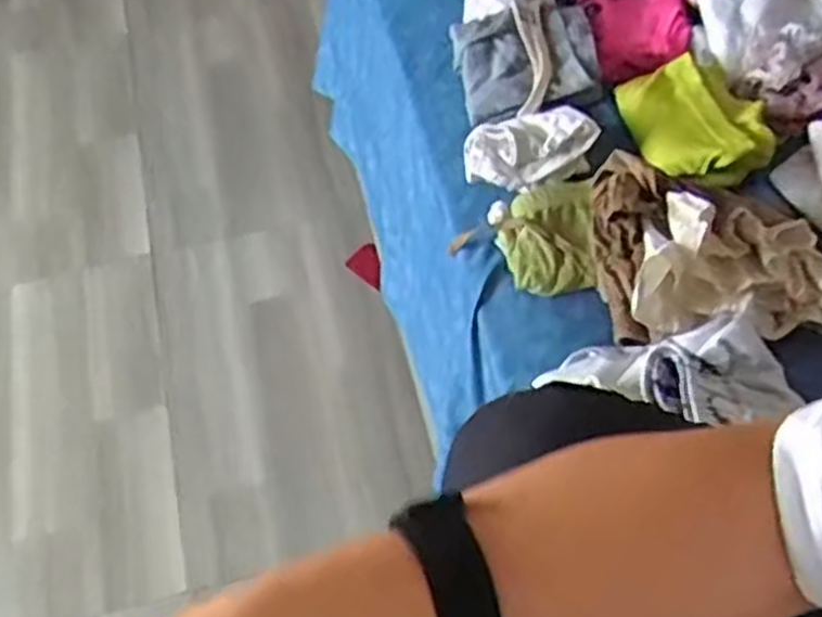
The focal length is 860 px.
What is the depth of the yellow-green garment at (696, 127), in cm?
82.0
